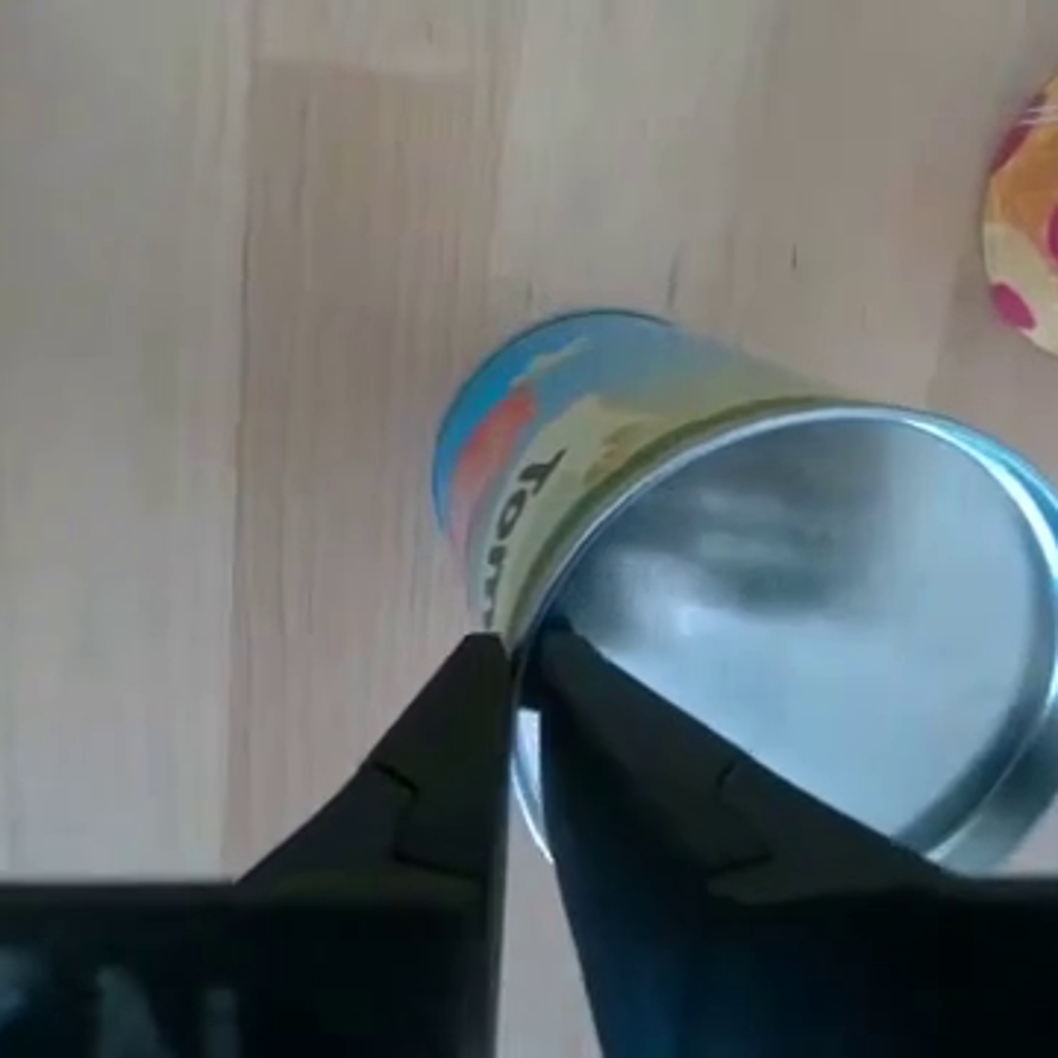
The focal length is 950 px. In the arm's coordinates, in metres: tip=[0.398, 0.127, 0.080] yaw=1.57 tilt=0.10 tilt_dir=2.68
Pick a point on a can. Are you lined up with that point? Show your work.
Can: at (803, 548)
Spot straight below the gripper: (456, 527)
Error right in the picture ≈ 0.037 m
Error up in the picture ≈ 0.013 m (measured in the arm's xy plane; from this camera angle, the point appears below the landing spot)
Picture right, in the arm's axes = (cos(yaw), sin(yaw)) = (cos(1.57), sin(1.57)) = (0.001, 1.000)
Picture up, in the arm's axes = (-sin(yaw), cos(yaw)) = (-1.000, 0.001)
Move = error right × picture right + error up × picture up = 0.037 × (0.001, 1.000) + 0.013 × (-1.000, 0.001) = (-0.013, 0.037) m
Goal = tip + move = (0.398, 0.127) + (-0.013, 0.037) = (0.385, 0.164) m
Distance to move = √((-0.013)² + 0.037²) = 0.039 m
Lined up (within 0.02 m)? 0.039 ≥ 0.02, so no
